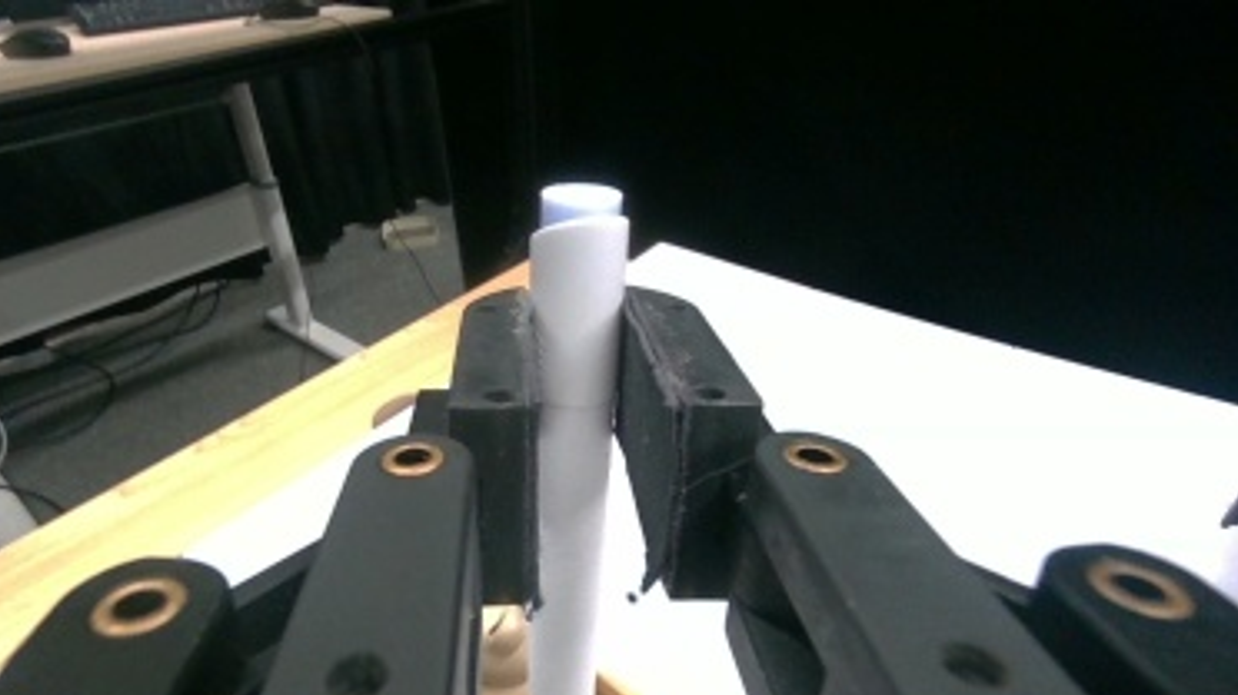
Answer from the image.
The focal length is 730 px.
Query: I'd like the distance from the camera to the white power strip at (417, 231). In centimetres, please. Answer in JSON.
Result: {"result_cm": 233.5}
